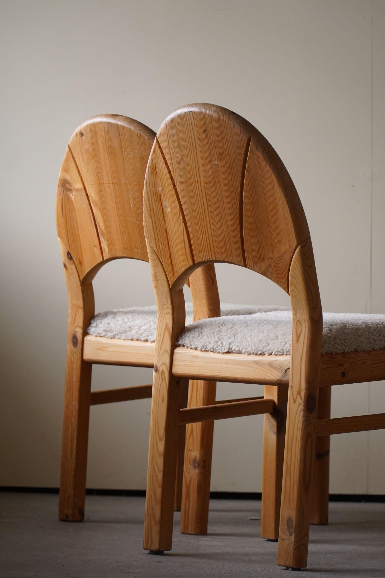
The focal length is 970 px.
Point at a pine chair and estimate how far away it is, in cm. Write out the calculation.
Position in the image: (82, 253)
Edge pixels: (94, 117), (183, 530)
Size in pixels = sqrt((183 - 94)**2 + (530 - 117)**2) = 422 px
True size ~ 91.1 cm
Depth = focal length * true size / size in pixels = 970 * 91.1 / 422 = 209.4 cm
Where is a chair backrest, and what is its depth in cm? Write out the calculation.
Position in the image: (219, 198)
Edge pixels: (165, 119), (287, 291)
Size in pixels = sqrt((287 - 165)**2 + (291 - 119)**2) = 211 px
True size ~ 38.0 cm
Depth = focal length * true size / size in pixels = 970 * 38.0 / 211 = 174.7 cm
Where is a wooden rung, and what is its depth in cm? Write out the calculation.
Position in the image: (226, 410)
Edge pixels: (180, 417), (275, 404)
Size in pixels = sqrt((275 - 180)**2 + (417 - 404)**2) = 96 px
True size ~ 19.4 cm
Depth = focal length * true size / size in pixels = 970 * 19.4 / 96 = 196.0 cm
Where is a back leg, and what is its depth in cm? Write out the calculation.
Position in the image: (75, 398)
Edge pixels: (68, 252), (73, 520)
Size in pixels = sqrt((73 - 68)**2 + (520 - 252)**2) = 268 px
True size ~ 59.9 cm
Depth = focal length * true size / size in pixels = 970 * 59.9 / 268 = 216.8 cm
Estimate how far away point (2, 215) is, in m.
2.72
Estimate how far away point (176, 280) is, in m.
1.86
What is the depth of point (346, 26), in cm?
266.8
